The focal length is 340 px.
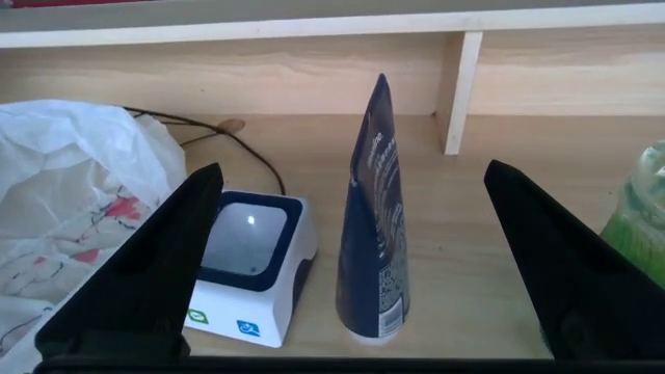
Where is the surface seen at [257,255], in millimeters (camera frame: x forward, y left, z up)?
(270, 59, -55)

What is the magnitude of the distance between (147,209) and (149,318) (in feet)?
1.299

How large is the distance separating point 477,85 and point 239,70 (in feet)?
1.177

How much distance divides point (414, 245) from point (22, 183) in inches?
19.81

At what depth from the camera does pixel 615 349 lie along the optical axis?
0.067 metres

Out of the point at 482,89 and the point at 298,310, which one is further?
the point at 482,89

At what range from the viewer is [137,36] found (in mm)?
423

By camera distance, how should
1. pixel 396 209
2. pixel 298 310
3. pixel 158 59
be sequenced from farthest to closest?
pixel 158 59
pixel 298 310
pixel 396 209

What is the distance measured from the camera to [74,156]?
444 mm

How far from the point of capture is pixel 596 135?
0.452 m

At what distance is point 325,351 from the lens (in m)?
0.271

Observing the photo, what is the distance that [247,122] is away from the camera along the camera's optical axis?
1.859 feet

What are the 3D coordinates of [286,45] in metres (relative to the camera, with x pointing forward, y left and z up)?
(0.491, 0.066, 0.205)

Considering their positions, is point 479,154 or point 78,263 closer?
point 78,263

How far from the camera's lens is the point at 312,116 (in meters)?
0.556

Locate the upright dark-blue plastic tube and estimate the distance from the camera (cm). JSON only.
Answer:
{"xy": [376, 239], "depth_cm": 16.6}

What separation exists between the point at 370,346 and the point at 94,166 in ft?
1.395

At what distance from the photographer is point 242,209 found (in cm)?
30.5
